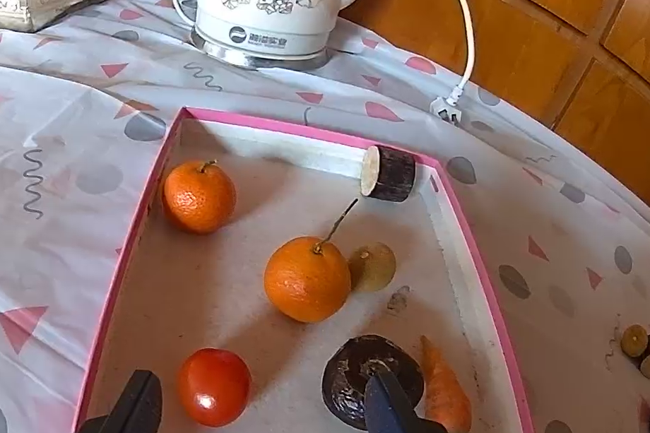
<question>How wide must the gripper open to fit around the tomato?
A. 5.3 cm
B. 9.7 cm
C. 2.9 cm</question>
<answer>C</answer>
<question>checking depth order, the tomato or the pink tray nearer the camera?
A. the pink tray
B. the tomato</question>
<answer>B</answer>
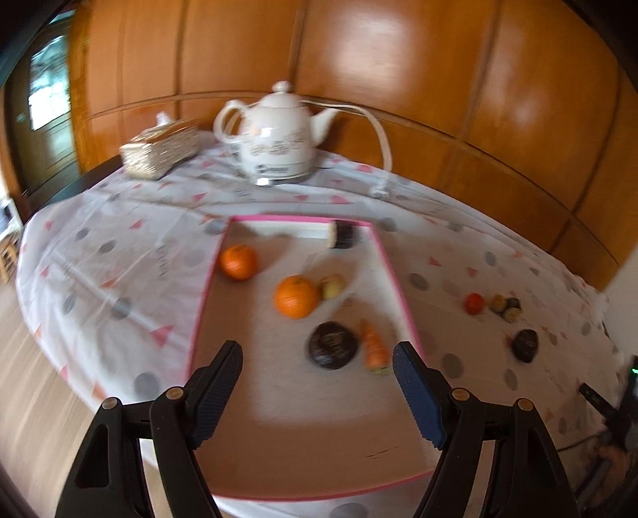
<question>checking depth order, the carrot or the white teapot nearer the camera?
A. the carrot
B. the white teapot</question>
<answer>A</answer>
